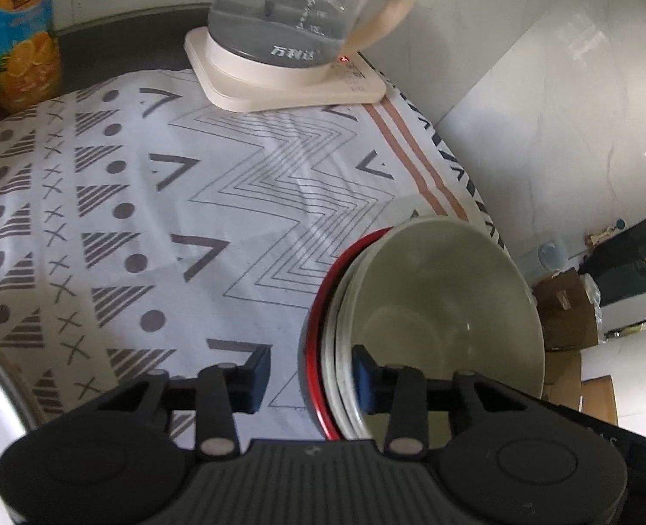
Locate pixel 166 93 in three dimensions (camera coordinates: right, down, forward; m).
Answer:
(-0.151, -0.168, 0.259)

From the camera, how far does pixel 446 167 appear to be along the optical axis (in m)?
0.377

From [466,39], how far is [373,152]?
0.548m

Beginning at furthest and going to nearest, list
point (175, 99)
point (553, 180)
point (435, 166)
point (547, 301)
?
point (547, 301) → point (553, 180) → point (435, 166) → point (175, 99)

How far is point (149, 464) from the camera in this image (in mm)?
47

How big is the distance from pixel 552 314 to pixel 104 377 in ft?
4.445

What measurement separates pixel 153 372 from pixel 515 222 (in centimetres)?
99.4

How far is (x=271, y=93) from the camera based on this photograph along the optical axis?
28.2 cm

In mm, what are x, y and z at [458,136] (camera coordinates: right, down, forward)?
(438, -408, 920)

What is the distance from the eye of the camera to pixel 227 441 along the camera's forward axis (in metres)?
0.060

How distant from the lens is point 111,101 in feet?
0.774

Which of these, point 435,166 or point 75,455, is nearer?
point 75,455

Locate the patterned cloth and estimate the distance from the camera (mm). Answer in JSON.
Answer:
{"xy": [152, 212], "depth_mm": 220}

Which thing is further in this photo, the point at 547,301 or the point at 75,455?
the point at 547,301

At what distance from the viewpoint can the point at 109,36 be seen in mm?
239

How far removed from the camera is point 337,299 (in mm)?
155

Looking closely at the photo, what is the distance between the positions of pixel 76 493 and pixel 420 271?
197 millimetres

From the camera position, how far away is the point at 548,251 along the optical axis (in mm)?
587
